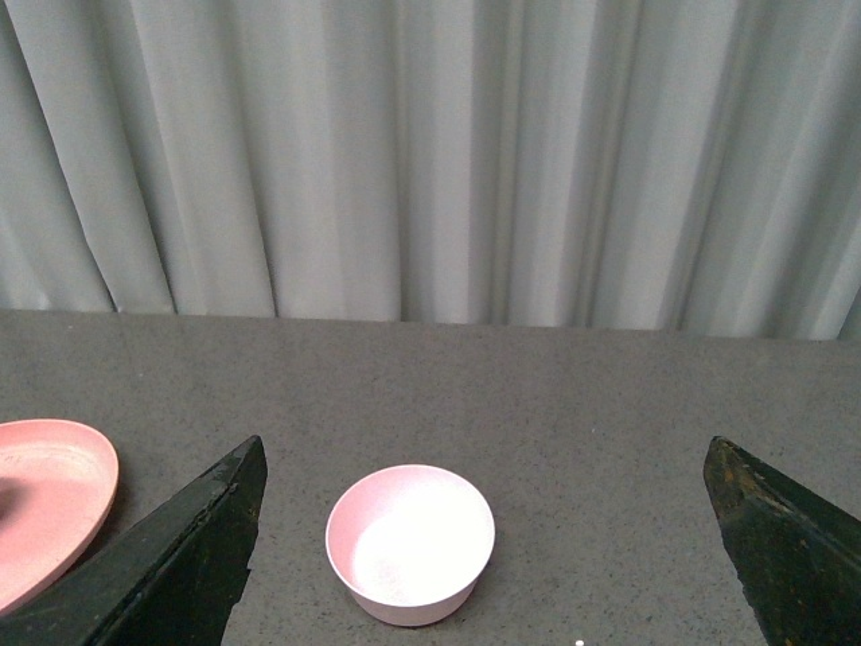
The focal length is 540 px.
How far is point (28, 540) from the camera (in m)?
0.423
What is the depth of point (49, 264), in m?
0.718
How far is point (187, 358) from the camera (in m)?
0.658
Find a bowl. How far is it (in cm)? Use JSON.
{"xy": [410, 543], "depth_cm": 42.5}
